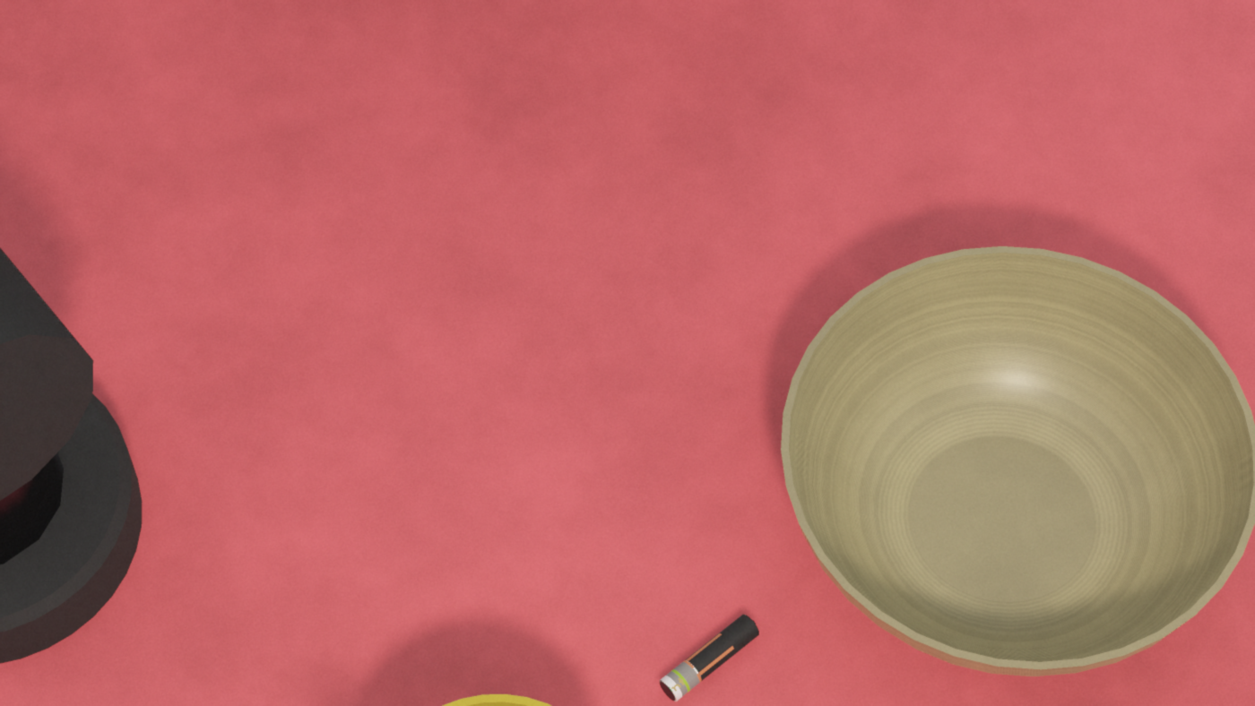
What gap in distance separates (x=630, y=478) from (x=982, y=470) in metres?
0.144

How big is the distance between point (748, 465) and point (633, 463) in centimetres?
4.7

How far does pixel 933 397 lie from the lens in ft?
3.609

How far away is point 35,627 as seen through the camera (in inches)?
40.69

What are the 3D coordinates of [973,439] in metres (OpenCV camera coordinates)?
(0.142, 0.036, 1.099)

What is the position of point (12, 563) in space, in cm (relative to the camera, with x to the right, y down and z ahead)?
(-23.9, 8.2, 103.6)

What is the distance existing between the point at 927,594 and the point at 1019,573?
0.039 m

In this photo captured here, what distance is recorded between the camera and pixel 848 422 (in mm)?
1081

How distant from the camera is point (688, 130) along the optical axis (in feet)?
3.878

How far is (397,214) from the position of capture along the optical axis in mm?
1160

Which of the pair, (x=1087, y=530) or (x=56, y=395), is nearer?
(x=56, y=395)

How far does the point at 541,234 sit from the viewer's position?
1.154m

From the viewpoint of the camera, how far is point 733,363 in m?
1.122

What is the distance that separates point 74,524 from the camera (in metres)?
1.045

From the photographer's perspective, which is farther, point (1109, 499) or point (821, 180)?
point (821, 180)

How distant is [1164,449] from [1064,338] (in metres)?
0.061

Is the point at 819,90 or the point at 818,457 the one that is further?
the point at 819,90
